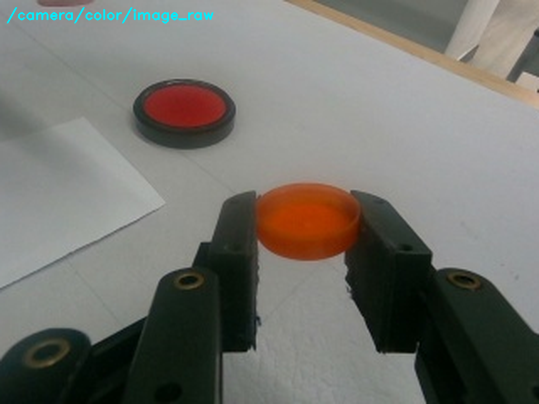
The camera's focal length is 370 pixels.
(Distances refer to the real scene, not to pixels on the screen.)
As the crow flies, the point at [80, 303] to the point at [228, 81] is 21.3 cm.
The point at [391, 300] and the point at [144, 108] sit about 21.7 cm from each other.
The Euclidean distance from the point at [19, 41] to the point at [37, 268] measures 24.6 cm.
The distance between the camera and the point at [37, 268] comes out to 16.6 cm.
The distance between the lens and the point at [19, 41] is 31.0 cm.
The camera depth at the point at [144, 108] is 24.3 cm.
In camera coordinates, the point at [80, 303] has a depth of 15.7 cm.
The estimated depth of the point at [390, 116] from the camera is 29.9 cm.
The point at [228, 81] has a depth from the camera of 30.6 cm.
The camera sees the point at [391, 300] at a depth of 7.3 cm.
